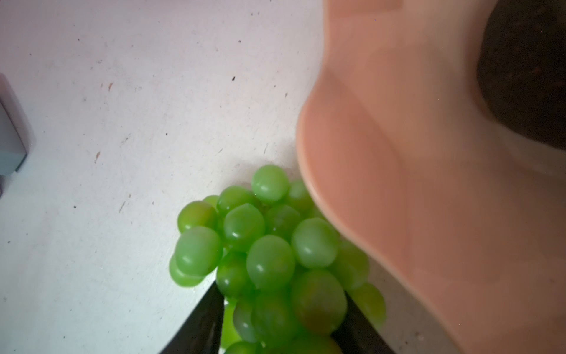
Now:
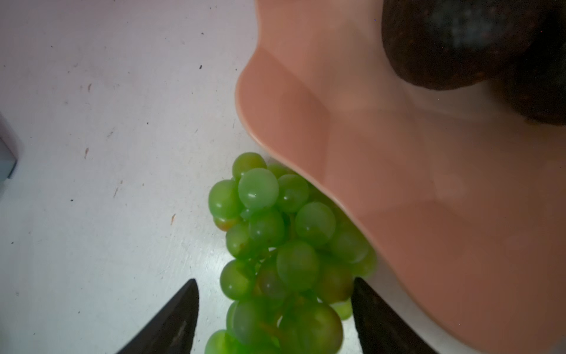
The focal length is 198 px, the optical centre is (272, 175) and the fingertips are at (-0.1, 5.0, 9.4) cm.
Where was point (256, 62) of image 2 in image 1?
[322, 91]
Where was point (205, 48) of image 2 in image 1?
[241, 58]
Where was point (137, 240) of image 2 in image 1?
[138, 266]
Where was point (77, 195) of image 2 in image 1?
[81, 202]
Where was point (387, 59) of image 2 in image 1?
[484, 99]
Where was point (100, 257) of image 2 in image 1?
[96, 277]
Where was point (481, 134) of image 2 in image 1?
out of view
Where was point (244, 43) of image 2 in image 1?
[289, 57]
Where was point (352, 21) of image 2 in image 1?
[437, 47]
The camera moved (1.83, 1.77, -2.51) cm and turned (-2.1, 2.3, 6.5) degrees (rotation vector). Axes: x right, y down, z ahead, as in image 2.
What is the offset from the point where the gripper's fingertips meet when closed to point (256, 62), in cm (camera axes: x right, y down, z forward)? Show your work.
Match in image 1: (322, 91)
Lens distortion: small
With the camera's turn undone = (322, 91) rotated by (2.1, -2.3, -6.5) degrees = (304, 78)
Parallax in x = 304 - 256 = 48 px
Pixels from centre = 304 - 272 = 32 px
Depth = (focal length * move right - pixels from centre * move ahead) / parallax = (198 * 1.83 - 32 * (-2.51)) / 48 = (362.34 - (-80.32)) / 48 = 442.66 / 48 = 9.2 cm
Right of the camera ≈ -0.7 cm
Down from the camera ≈ -4.9 cm
From the fingertips = (right, down, depth) - fingertips = (-0.7, -4.9, 9.2) - (-0.1, 5.0, 9.4) = (-0.6, -9.9, -0.2) cm
Between the fingers? no
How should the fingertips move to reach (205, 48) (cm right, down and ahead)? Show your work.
Match in image 1: (241, 58)
Lens distortion: small
With the camera's turn undone = (241, 58) rotated by (2.1, -2.3, -6.5) degrees = (218, 52)
Parallax in x = 218 - 205 = 13 px
Pixels from centre = 218 - 272 = -54 px
Depth = (focal length * move right - pixels from centre * move ahead) / parallax = (198 * 1.83 - (-54) * (-2.51)) / 13 = (362.34 - 135.54) / 13 = 226.8 / 13 = 17.4 cm
Right of the camera ≈ -5.8 cm
Down from the camera ≈ -10.5 cm
From the fingertips = (right, down, depth) - fingertips = (-5.8, -10.5, 17.4) - (-0.1, 5.0, 9.4) = (-5.7, -15.5, 8.0) cm
Between the fingers? no
